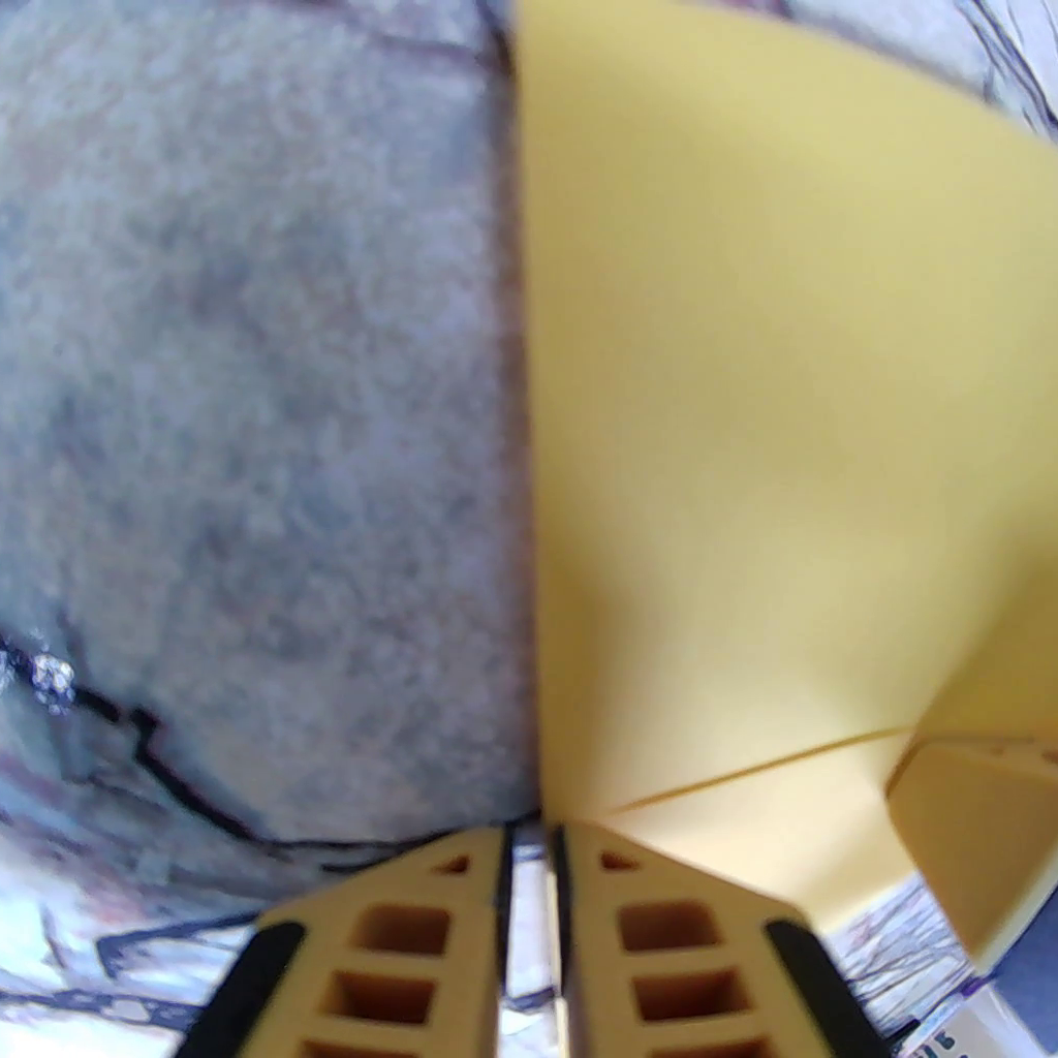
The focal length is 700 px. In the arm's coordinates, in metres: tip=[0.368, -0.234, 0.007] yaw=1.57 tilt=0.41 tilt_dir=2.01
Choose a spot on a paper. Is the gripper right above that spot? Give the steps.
Paper: at (795, 413)
Going straight down, the gripper lands at: (499, 826)
Error right in the picture ≈ 0.037 m
Error up in the picture ≈ 0.058 m
Picture right, in the arm's axes = (cos(yaw), sin(yaw)) = (cos(1.57), sin(1.57)) = (0.001, 1.000)
Picture up, in the arm's axes = (-sin(yaw), cos(yaw)) = (-1.000, 0.001)
Move = error right × picture right + error up × picture up = 0.037 × (0.001, 1.000) + 0.058 × (-1.000, 0.001) = (-0.058, 0.037) m
New position = tip + move = (0.368, -0.234) + (-0.058, 0.037) = (0.310, -0.197) m
Length of the move = √((-0.058)² + 0.037²) = 0.069 m
Lined up (within 0.02 m)? 0.069 ≥ 0.02, so no
